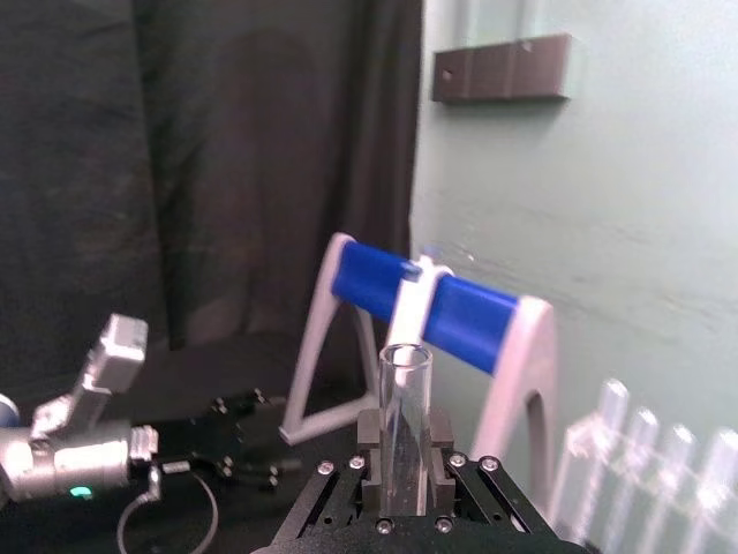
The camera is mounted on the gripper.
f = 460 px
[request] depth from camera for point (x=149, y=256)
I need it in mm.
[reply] 751 millimeters
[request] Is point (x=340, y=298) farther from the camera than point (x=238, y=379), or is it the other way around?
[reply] point (x=238, y=379)
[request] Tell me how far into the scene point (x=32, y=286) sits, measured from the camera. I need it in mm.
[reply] 663 millimeters
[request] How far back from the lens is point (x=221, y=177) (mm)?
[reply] 790 millimeters
